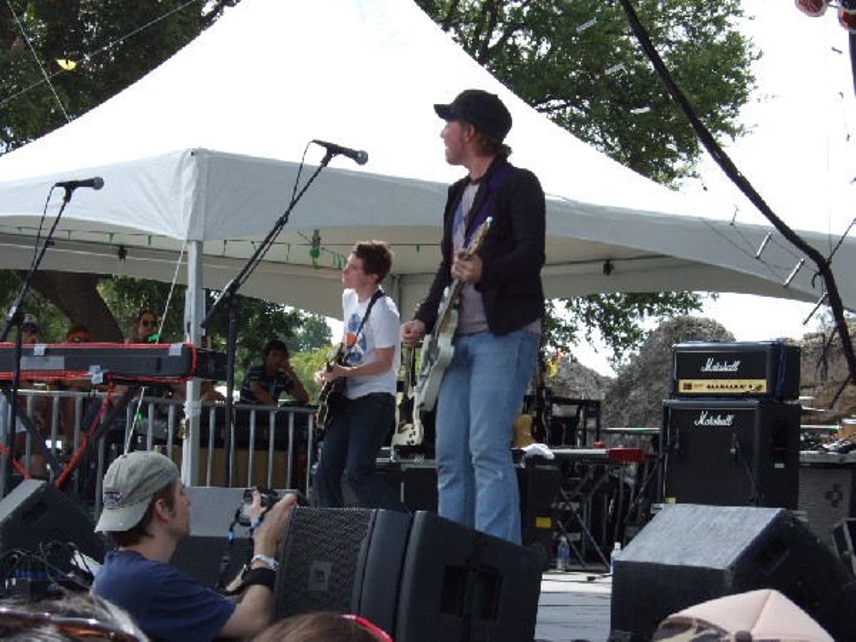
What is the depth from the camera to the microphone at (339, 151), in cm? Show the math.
Edge pixels: (311, 141), (368, 155)
Actual size across the line of sight ~ 28.6 cm
Size in the image = sqrt((368 - 311)**2 + (155 - 141)**2) = 59 px
Focal length ~ 2150 px
Depth = focal length * actual size / size in the image = 2150 * 28.6 / 59 = 1042.2 cm
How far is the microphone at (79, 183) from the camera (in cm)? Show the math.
Edge pixels: (54, 184), (104, 184)
Actual size across the line of sight ~ 24.7 cm
Size in the image = 104 - 54 = 50 px
Depth = focal length * actual size / size in the image = 2150 * 24.7 / 50 = 1062.1 cm
